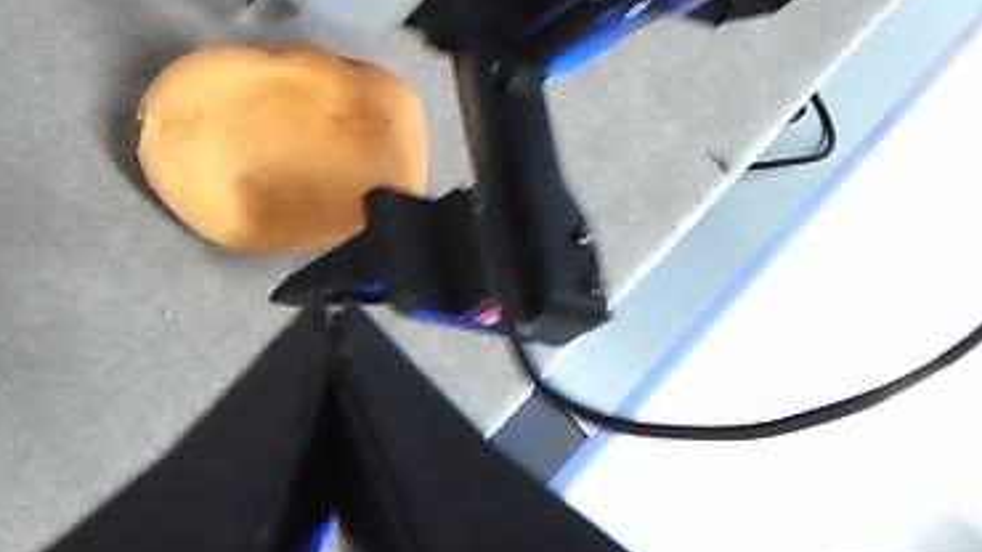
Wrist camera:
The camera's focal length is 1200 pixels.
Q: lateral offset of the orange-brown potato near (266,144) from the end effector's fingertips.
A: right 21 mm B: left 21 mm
B
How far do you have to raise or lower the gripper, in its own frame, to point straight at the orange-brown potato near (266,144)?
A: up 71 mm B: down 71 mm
B
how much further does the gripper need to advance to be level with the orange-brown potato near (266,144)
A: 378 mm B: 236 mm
B
